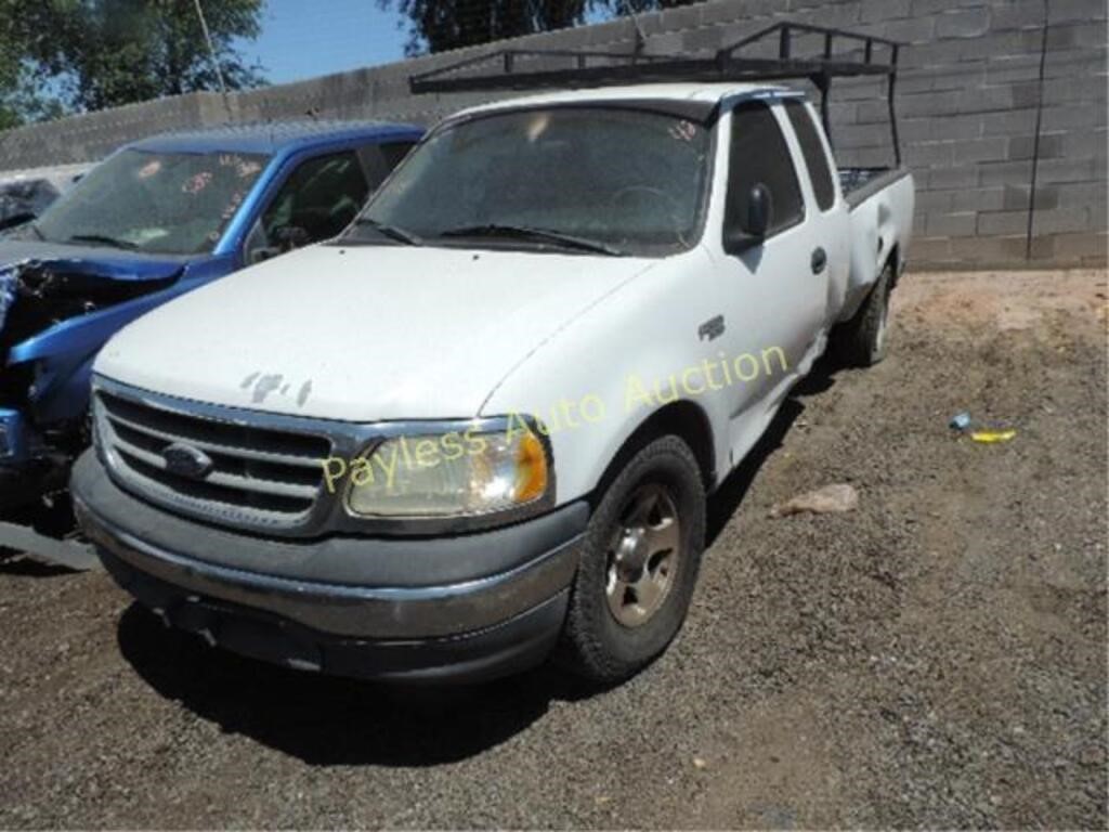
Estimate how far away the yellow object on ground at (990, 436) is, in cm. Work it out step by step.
Endpoints: (969, 437), (1016, 435)
Physical size ~ 24.6 cm
Size in pixels = sqrt((1016 - 969)**2 + (437 - 435)**2) = 47 px
Focal length ~ 960 px
Distance from the camera = focal length * physical size / size in pixels = 960 * 24.6 / 47 = 502.5 cm
